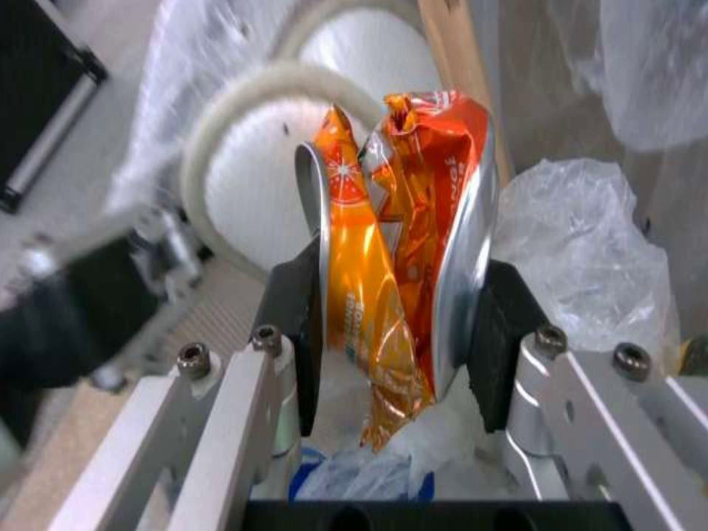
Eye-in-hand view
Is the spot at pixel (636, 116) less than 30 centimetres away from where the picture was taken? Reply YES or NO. NO
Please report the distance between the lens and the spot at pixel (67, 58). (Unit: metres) 1.181 metres
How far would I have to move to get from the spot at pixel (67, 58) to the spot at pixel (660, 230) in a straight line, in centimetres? 159.2 centimetres
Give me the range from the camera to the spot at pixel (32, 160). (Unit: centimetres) 113.4 centimetres
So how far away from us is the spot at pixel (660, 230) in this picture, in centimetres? 39.9 centimetres
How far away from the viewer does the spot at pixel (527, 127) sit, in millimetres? 525 millimetres
